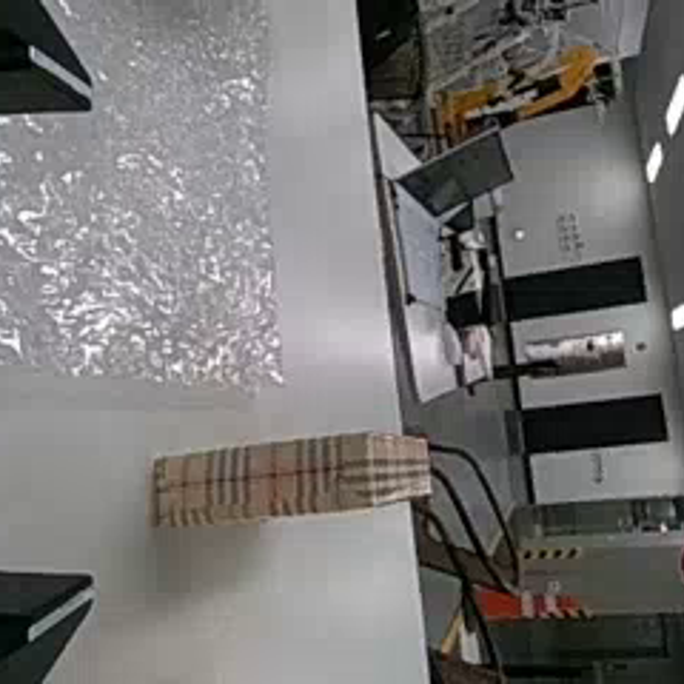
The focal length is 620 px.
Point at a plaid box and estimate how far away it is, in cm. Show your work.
Location: (349, 471)
Opposite edges: (287, 444), (295, 515)
Apparent size = √((295 − 287)² + (515 − 444)²) = 71 px
Real size ≈ 2.9 cm
Depth = focal length × real size / apparent size = 620 × 2.9 / 71 = 25.3 cm
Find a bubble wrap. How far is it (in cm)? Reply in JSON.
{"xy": [75, 237], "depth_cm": 24.9}
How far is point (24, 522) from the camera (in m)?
0.213
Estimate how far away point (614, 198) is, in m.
9.050
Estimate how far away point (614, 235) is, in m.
9.033
